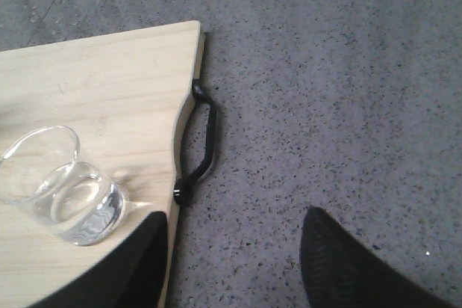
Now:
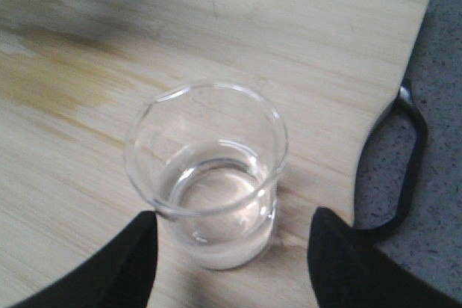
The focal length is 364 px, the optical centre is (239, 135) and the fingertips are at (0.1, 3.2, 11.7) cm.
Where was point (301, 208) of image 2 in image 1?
[143, 182]
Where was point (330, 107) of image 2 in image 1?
[150, 116]
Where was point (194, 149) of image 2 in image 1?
[48, 181]
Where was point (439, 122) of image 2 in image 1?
[227, 96]
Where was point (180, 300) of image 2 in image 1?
[74, 265]
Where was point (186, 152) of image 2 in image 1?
[44, 185]
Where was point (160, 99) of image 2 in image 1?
[5, 157]
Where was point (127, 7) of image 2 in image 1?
out of view
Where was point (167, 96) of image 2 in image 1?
[8, 153]
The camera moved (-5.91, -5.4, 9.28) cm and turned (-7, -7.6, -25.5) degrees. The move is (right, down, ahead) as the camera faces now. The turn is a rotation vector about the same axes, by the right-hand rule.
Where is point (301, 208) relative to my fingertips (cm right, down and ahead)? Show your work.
Match in image 1: (143, 182)
Lens distortion: small
Corrected for the turn = (143, 182) rotated by (7, 7.6, 25.5) degrees = (191, 104)
Disparity in x = 191 - 301 = -110 px
Pixels from centre = 191 - 239 = -48 px
Depth = (focal length × move right - pixels from centre × move ahead) / disparity = (364 × (-5.91) - (-48) × 9.28) / (-110) = (-2151.24 - (-445.44)) / (-110) = -1705.8 / (-110) = 15.5 cm
Right of the camera = (x - centre x) × depth / focal length = (301 - 239) × 15.5 / 364 = 2.6 cm
Down from the camera = (y - centre y) × depth / focal length = (208 - 135) × 15.5 / 364 = 3.1 cm
From the fingertips = (right, down, depth) - fingertips = (2.6, 3.1, 15.5) - (0.1, 3.2, 11.7) = (2.5, -0.1, 3.8) cm
Between the fingers? no
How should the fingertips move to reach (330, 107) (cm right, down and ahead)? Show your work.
Match in image 1: (150, 116)
Lens distortion: small
Corrected for the turn = (150, 116) rotated by (7, 7.6, 25.5) degrees = (224, 47)
Disparity in x = 224 - 330 = -106 px
Pixels from centre = 224 - 239 = -15 px
Depth = (focal length × move right - pixels from centre × move ahead) / disparity = (364 × (-5.91) - (-15) × 9.28) / (-106) = (-2151.24 - (-139.2)) / (-106) = -2012.04 / (-106) = 19.0 cm
Right of the camera = (x - centre x) × depth / focal length = (330 - 239) × 19.0 / 364 = 4.8 cm
Down from the camera = (y - centre y) × depth / focal length = (107 - 135) × 19.0 / 364 = -1.5 cm
From the fingertips = (right, down, depth) - fingertips = (4.8, -1.5, 19.0) - (0.1, 3.2, 11.7) = (4.7, -4.7, 7.3) cm
Between the fingers? no
